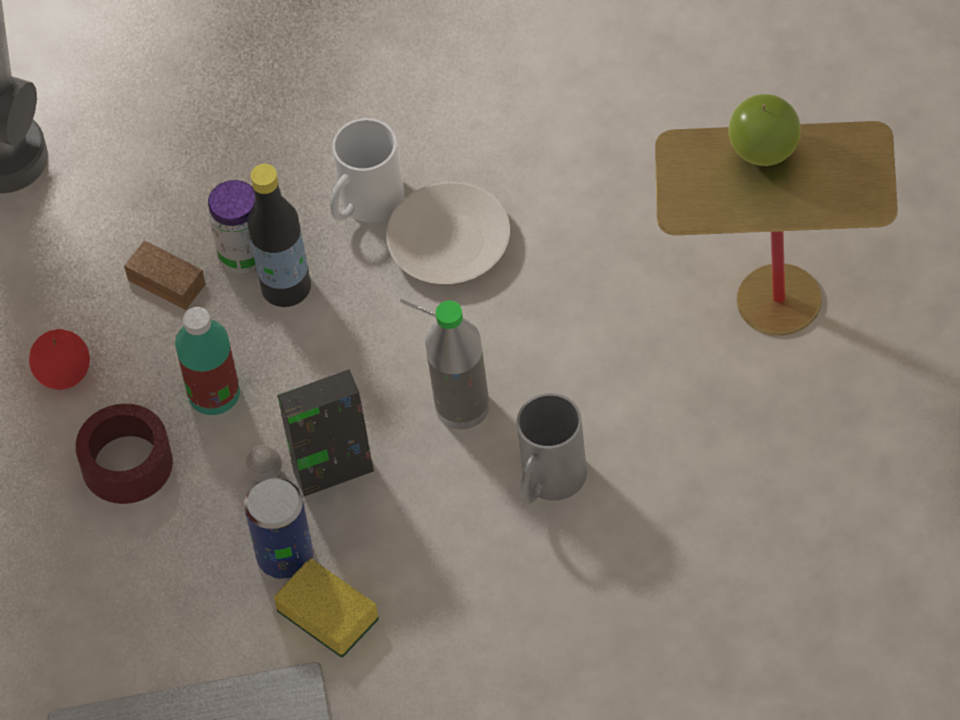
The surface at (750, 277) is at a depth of 5.12 meters.
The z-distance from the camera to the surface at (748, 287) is 5.11 meters.
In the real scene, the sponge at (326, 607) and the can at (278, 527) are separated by 0.11 meters, point to point.
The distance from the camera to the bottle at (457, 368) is 4.93 meters.
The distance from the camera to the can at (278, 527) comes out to 4.85 meters.
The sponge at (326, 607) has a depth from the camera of 4.89 meters.
